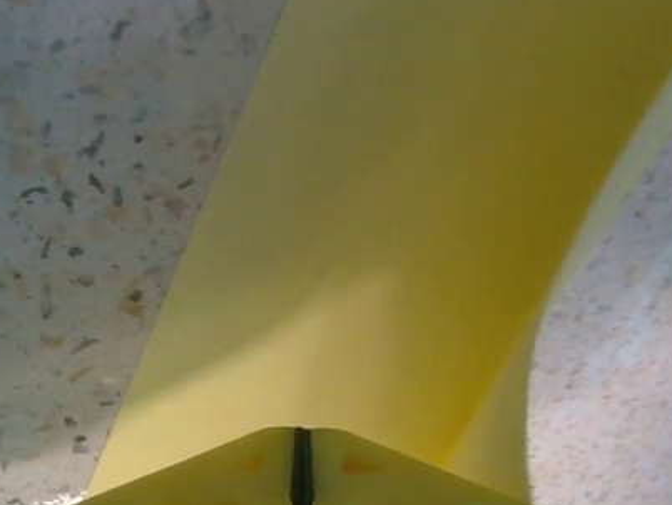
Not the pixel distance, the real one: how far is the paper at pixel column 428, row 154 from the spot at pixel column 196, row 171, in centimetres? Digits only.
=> 4.4
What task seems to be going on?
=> Handling a yellow sheet
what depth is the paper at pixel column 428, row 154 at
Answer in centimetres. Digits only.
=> 11.4
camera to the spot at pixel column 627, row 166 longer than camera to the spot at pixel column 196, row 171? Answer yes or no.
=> Yes
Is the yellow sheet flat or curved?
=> It is curved, with its right edge curling up.
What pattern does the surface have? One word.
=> Speckled
